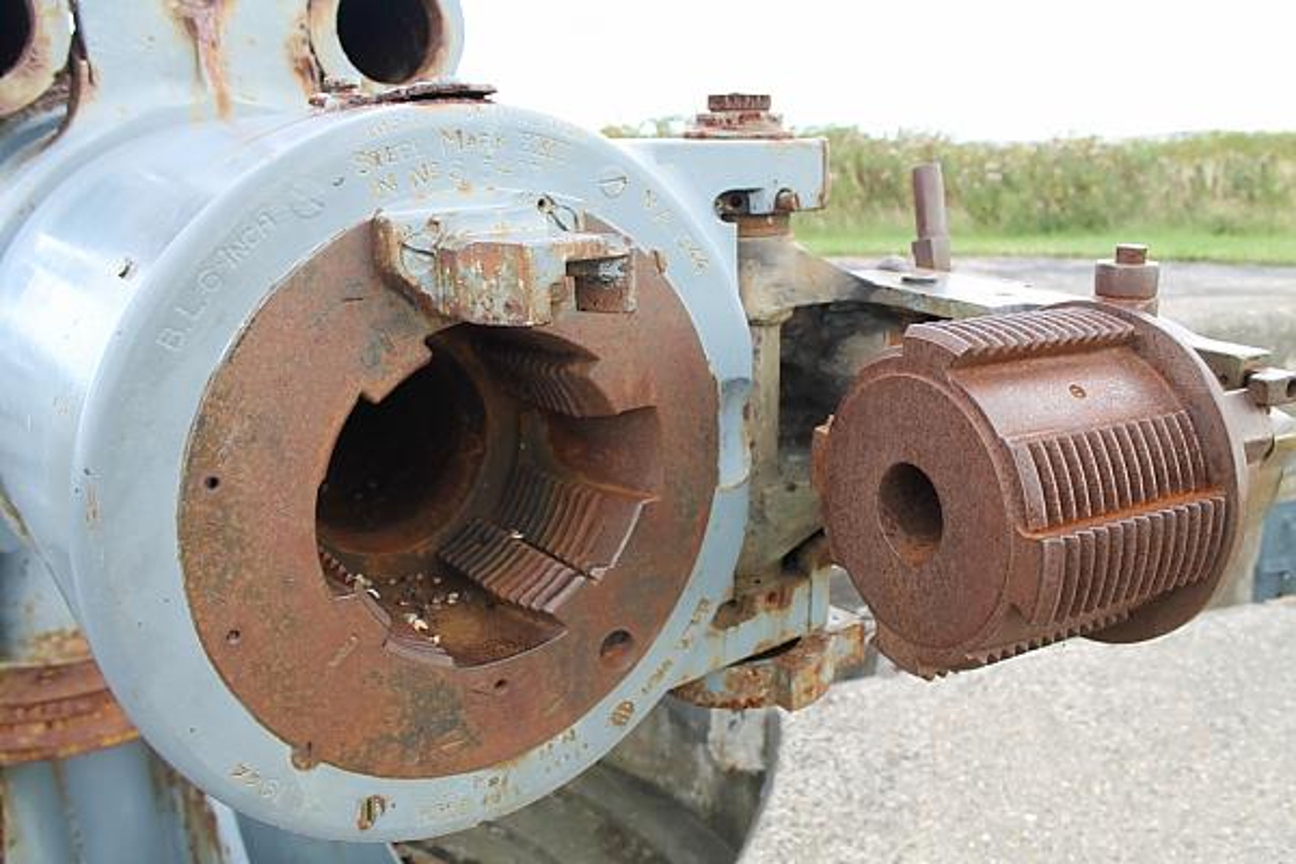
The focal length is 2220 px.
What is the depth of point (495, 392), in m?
1.861
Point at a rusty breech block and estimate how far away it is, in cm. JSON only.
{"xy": [1033, 487], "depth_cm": 154.3}
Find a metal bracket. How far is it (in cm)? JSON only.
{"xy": [504, 260], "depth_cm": 150.4}
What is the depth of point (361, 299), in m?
1.564
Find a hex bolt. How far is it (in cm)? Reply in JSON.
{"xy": [737, 117], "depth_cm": 198.2}
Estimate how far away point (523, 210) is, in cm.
162.5
